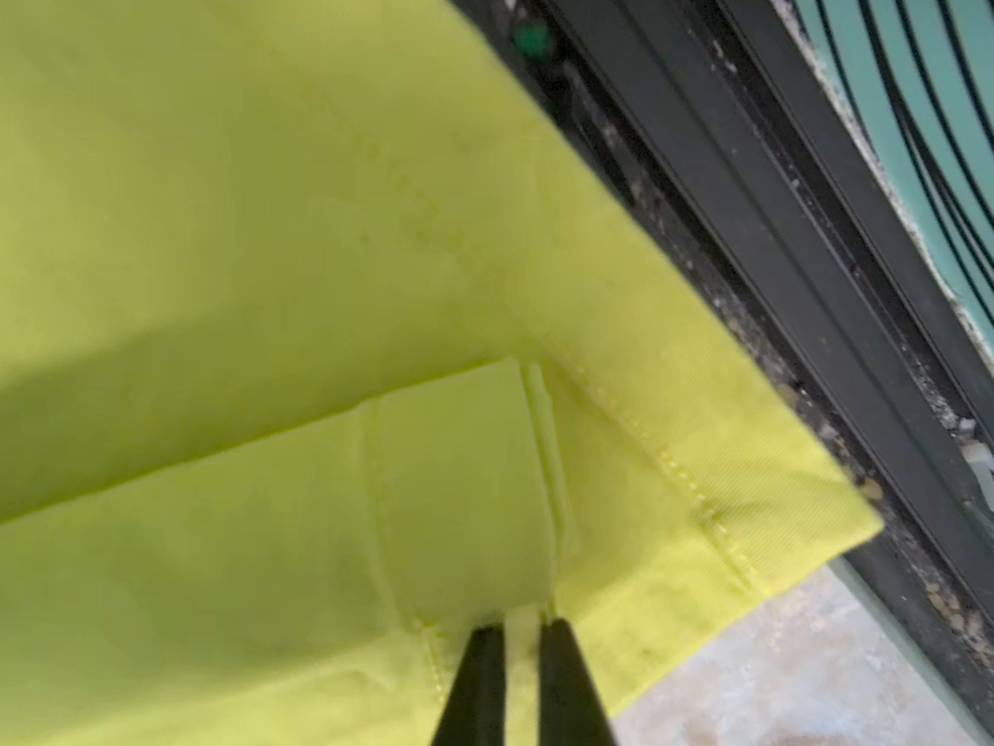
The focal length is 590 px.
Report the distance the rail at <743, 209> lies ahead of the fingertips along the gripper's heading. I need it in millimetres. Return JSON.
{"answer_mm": 55}
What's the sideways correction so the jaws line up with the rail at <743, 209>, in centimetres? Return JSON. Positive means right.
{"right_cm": 4.8}
